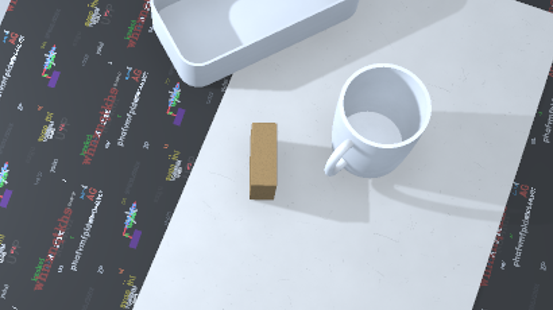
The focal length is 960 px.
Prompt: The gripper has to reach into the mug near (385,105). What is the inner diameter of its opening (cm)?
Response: 8.6 centimetres

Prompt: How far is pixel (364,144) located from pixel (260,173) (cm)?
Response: 11.5 centimetres

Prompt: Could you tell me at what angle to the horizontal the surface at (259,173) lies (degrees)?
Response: 1°

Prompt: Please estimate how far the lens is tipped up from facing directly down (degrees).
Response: 21°

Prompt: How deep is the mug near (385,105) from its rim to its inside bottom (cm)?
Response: 10.3 centimetres

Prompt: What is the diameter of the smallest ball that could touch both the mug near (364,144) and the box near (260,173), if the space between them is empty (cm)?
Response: 5.0 centimetres

